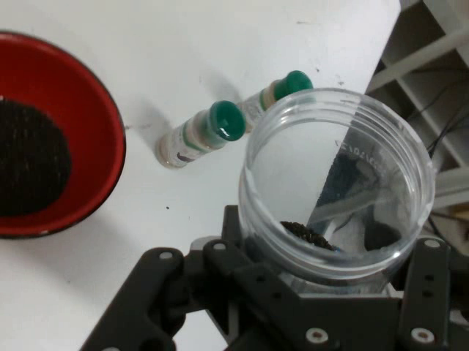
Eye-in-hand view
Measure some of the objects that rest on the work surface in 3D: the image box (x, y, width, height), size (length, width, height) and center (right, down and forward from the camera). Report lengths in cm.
1. spice bottle: [157, 101, 88, 67]; [3.7, 3.5, 10.2]; [-3.7, -3.4, 41.2] cm

